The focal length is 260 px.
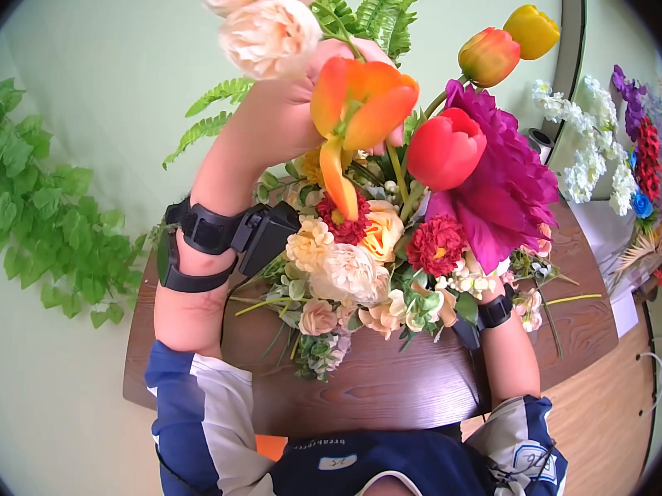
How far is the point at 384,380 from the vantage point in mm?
357

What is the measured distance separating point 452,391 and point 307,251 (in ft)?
1.13

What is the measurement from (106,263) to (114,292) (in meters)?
0.13

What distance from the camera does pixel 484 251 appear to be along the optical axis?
0.16m

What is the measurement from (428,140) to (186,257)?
183mm

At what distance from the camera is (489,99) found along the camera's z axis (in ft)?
0.49

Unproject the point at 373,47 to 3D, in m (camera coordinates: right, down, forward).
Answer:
(0.023, -0.102, 0.099)

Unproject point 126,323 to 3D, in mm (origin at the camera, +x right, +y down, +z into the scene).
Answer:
(-619, 227, 565)

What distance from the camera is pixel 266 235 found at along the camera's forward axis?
18.6cm

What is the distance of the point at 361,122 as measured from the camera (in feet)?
0.31

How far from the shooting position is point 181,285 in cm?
17.6

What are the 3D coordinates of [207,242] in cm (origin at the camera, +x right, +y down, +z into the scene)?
(-8.8, -0.4, 16.6)

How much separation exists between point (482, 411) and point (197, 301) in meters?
0.43

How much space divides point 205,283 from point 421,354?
33.8cm

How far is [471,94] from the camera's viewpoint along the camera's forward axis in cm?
14.3

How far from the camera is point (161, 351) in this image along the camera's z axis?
204 millimetres

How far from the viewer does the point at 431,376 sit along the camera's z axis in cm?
34.6
